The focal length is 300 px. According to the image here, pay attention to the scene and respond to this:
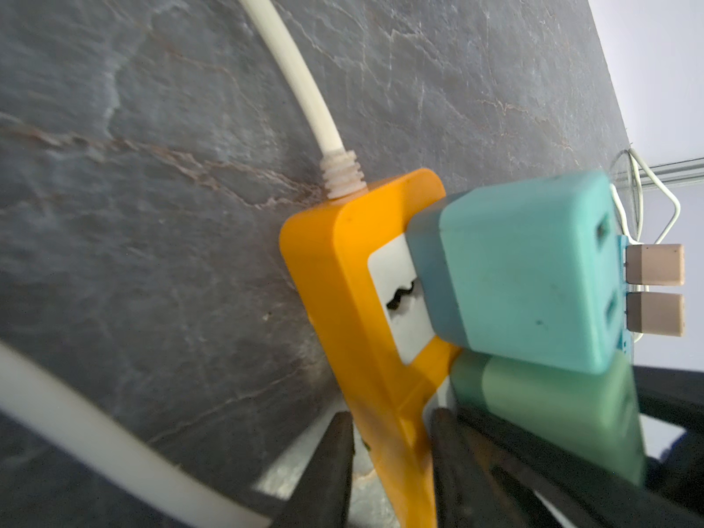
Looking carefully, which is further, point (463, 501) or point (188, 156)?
point (188, 156)

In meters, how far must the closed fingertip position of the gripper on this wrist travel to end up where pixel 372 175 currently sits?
0.09

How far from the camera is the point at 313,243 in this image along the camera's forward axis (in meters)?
0.08

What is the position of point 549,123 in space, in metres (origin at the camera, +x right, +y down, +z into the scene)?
(0.172, -0.114, 0.238)

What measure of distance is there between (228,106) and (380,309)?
6.9 centimetres

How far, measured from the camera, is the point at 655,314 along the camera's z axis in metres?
0.28

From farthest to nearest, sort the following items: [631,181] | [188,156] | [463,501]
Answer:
[631,181], [188,156], [463,501]

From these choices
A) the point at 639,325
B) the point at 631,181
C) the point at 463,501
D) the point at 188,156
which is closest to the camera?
the point at 463,501

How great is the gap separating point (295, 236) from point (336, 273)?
0.02m

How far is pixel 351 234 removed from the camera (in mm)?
76

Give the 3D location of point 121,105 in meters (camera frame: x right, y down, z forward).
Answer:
(-0.053, -0.035, 0.075)

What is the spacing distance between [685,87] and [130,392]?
0.72 m

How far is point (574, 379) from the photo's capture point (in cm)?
7.1

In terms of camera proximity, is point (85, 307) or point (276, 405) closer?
point (85, 307)

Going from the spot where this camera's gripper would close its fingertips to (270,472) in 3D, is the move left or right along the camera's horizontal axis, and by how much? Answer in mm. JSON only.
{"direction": "left", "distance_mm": 34}

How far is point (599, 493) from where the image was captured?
6.0 centimetres

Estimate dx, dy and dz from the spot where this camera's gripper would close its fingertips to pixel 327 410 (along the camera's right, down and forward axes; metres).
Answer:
(-0.018, -0.001, 0.013)

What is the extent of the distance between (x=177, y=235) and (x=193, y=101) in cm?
3.4

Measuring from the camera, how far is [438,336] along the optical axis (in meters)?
0.09

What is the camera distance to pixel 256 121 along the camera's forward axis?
0.305 ft

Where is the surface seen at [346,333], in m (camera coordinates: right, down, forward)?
(-0.001, 0.018, 0.085)

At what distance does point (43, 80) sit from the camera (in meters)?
0.07

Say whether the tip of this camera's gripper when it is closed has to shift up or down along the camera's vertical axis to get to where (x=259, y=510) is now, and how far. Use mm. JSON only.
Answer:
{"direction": "down", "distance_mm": 20}

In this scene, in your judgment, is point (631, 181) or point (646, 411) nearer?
point (646, 411)

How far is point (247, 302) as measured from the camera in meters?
0.09

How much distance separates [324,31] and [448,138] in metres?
0.08

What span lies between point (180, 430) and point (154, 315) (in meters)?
0.03
